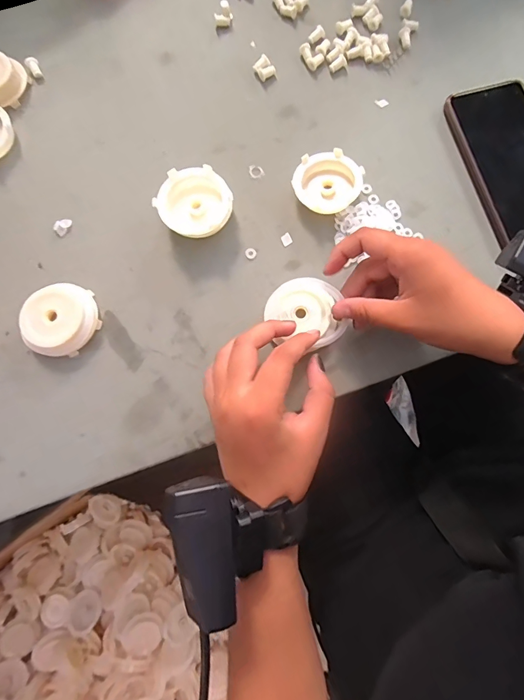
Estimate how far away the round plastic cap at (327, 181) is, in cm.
33.6
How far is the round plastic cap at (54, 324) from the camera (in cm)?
30.7
